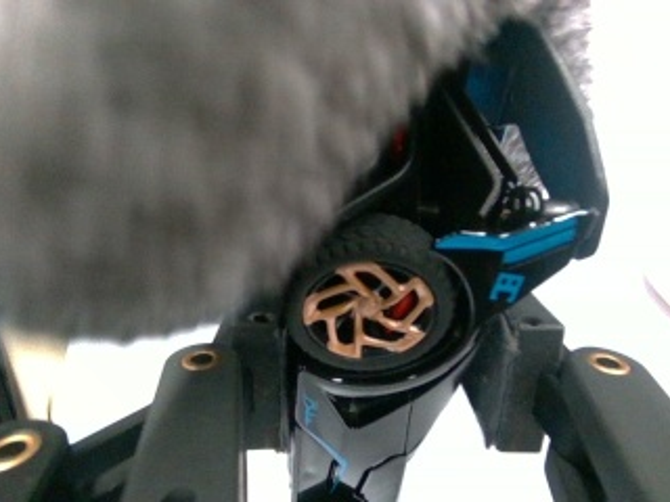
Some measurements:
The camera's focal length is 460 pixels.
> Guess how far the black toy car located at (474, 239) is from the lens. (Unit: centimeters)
Roughly 6.8 cm
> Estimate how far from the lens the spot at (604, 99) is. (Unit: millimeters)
Roughly 327 mm
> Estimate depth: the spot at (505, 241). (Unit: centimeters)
Roughly 6.7 cm
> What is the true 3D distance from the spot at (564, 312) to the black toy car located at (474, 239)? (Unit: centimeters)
Roughly 16.9 cm
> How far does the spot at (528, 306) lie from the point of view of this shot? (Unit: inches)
Roughly 3.0 in
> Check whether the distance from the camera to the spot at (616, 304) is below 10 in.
Yes
